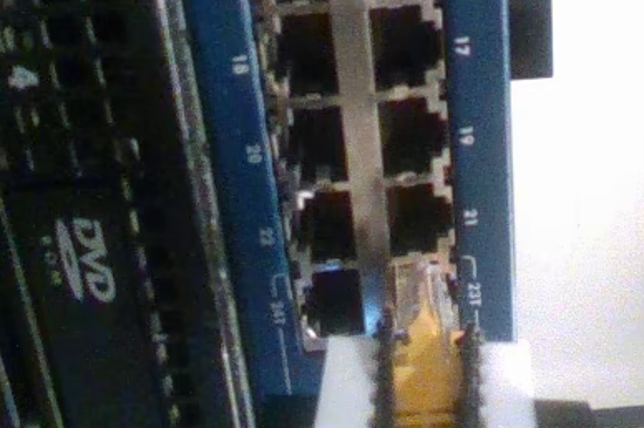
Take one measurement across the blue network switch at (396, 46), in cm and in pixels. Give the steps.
Real size ≈ 4.3 cm
Edge pixels: (198, 75), (507, 31)
Apparent size = sqrt((507 - 198)^2 + (75 - 31)^2) = 312 px
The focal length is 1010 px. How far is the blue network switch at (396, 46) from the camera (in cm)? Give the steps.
Depth = focal length * real size / apparent size = 1010 * 4.3 / 312 = 13.9 cm
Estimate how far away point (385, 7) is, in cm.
13.8
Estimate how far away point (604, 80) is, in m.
3.009
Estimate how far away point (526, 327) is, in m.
3.481
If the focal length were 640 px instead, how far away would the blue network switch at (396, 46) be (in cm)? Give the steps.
Depth = focal length * real size / apparent size = 640 * 4.3 / 312 = 8.8 cm
